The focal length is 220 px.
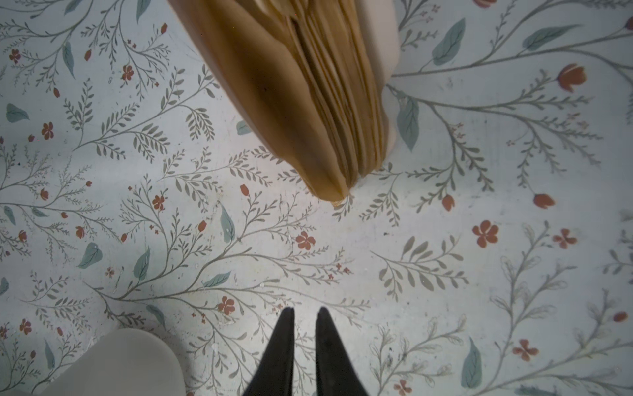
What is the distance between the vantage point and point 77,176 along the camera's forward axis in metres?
0.218

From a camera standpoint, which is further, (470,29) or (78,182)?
(78,182)

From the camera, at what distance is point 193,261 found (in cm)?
19.9

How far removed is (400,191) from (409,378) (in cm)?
13.3

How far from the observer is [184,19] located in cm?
6.9

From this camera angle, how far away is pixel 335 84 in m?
0.097

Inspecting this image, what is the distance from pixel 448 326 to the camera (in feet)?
0.528

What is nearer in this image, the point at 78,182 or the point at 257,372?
the point at 257,372

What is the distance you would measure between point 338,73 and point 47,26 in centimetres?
31.1

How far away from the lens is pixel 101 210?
0.705 feet

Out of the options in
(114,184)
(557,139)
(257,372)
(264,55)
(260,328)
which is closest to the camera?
(257,372)

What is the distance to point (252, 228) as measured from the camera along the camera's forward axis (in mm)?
186

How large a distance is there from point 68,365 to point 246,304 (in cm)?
21.8

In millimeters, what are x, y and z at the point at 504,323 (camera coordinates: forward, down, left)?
(154, 85, -139)

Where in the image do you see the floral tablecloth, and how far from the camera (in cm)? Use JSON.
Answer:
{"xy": [137, 205], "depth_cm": 20.7}

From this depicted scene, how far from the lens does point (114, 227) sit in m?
0.213

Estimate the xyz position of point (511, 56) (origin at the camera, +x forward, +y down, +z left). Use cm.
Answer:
(14.6, -8.4, -13.6)
